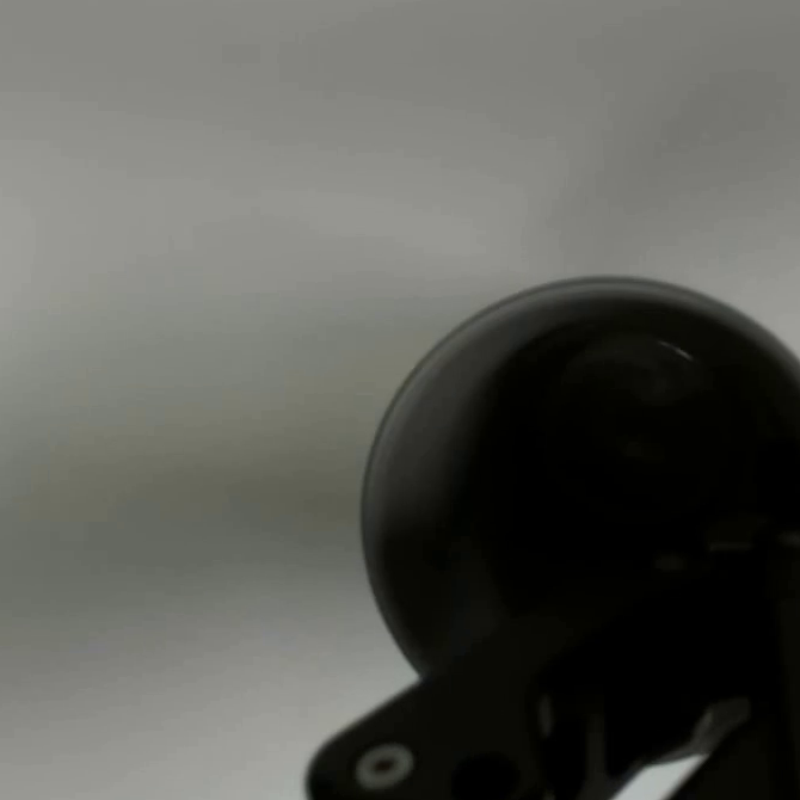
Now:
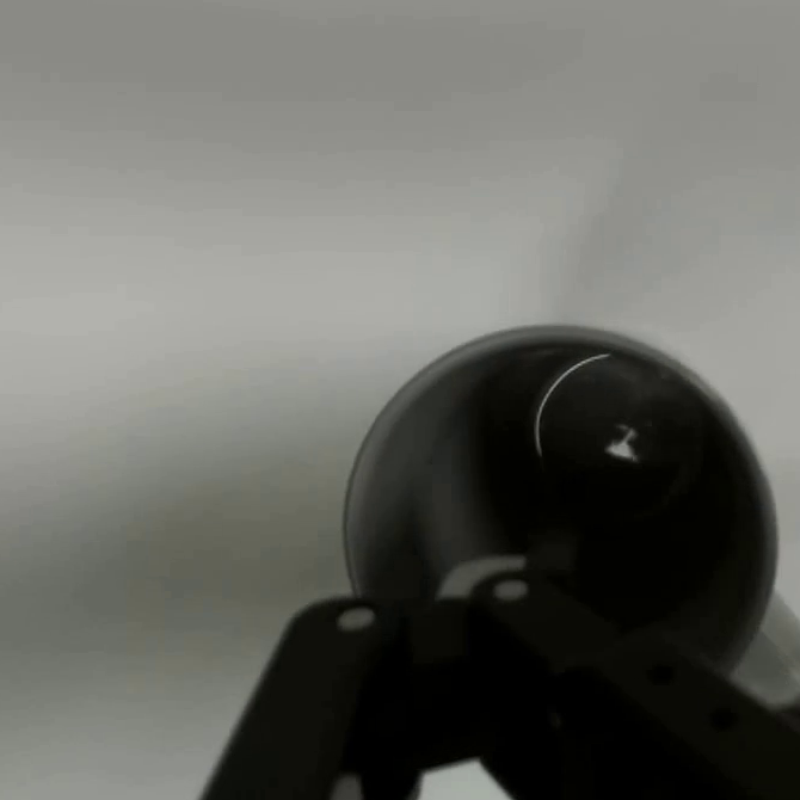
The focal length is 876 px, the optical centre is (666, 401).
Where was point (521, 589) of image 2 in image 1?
on the gripper
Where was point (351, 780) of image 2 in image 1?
on the gripper
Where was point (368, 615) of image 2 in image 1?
on the gripper
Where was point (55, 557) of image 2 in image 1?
out of view
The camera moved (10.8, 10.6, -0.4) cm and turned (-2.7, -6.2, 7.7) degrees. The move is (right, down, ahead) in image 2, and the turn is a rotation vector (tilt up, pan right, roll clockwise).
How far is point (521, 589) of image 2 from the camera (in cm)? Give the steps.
In image 1: it moves with the camera, so can't triangulate
Depth by eye ≈ 11.6 cm
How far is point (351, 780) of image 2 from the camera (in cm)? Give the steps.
In image 1: it moves with the camera, so can't triangulate
Depth by eye ≈ 8.5 cm
